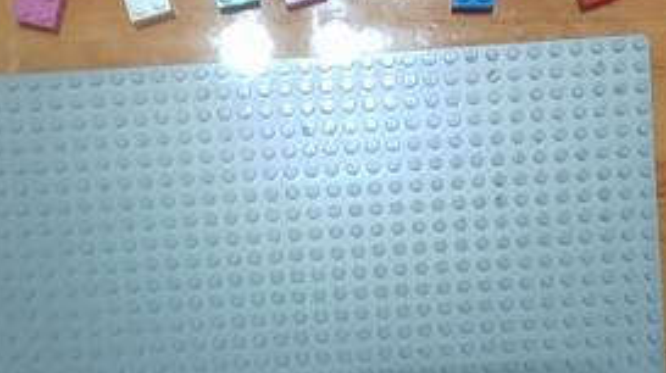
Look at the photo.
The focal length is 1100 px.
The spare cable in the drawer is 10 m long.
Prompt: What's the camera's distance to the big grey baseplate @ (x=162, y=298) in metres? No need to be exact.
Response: 0.43 metres

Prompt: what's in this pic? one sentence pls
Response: A large grey studded baseplate lies on a wooden surface, with a few small coloured bricks along the top edge of the view.

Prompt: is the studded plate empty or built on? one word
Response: Empty

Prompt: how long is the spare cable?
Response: The spare cable is 10 m long.

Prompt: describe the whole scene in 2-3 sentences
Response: A grey studded building plate fills most of the view, resting on a brown wooden surface. Several small bricks, including pink, white, blue and red ones, sit in a row beyond its far edge, some cut off by the frame. Bright light reflects off the wood and the plate.

